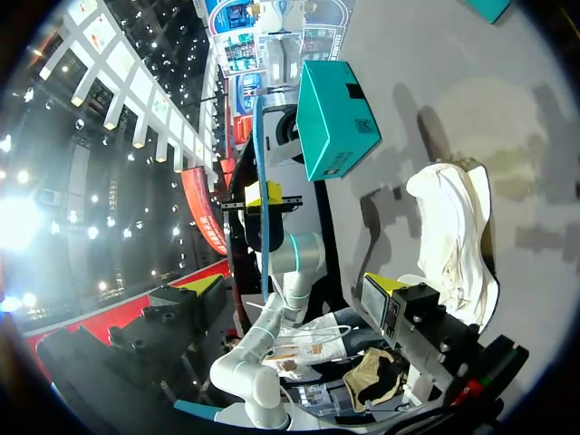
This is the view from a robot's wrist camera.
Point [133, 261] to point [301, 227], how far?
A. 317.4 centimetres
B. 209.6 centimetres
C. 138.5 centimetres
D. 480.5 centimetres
D

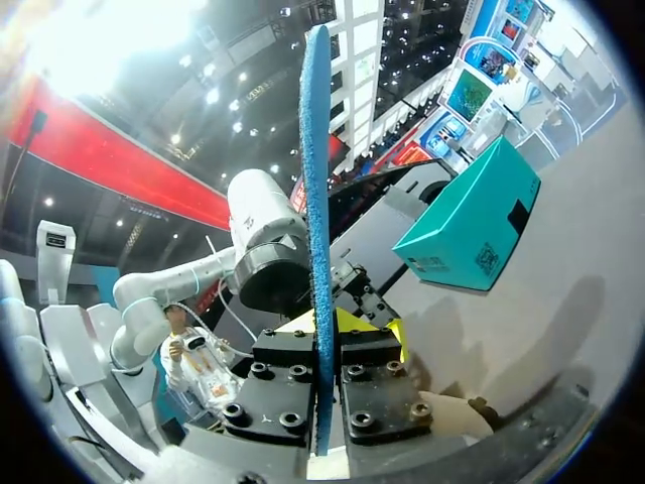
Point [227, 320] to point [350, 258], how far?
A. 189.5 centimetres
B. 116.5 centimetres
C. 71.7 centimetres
A

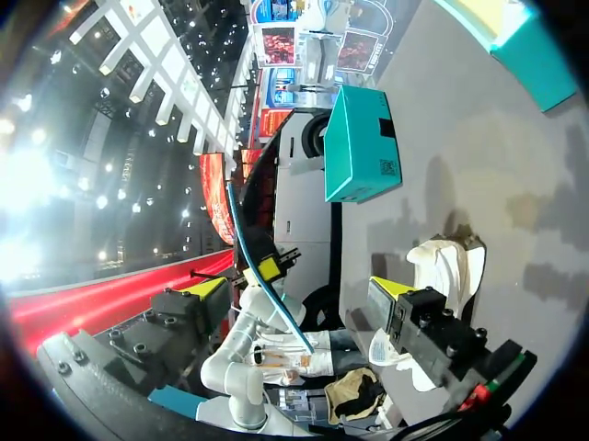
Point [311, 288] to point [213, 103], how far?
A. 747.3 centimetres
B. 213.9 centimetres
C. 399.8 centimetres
A

